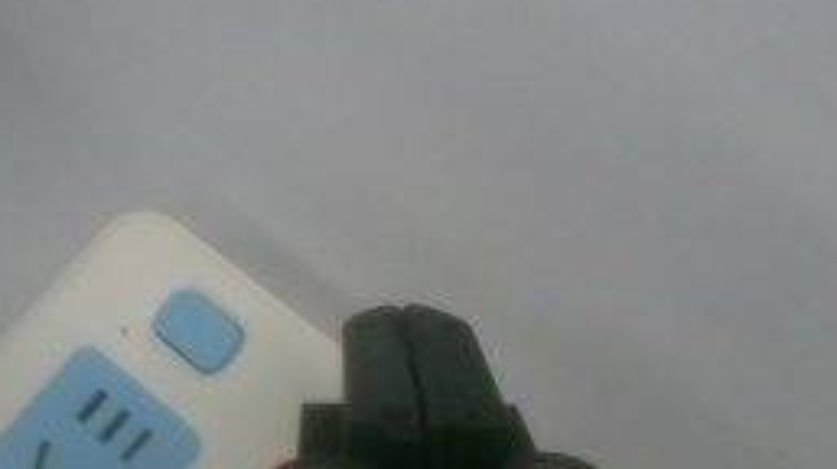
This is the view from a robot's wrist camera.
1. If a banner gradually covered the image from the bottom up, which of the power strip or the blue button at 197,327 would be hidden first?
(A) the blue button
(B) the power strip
(B)
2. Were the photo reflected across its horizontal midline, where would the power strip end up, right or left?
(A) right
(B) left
(B)
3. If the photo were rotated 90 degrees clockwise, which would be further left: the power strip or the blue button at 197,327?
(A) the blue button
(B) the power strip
(B)
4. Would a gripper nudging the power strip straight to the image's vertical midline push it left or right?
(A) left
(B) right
(B)
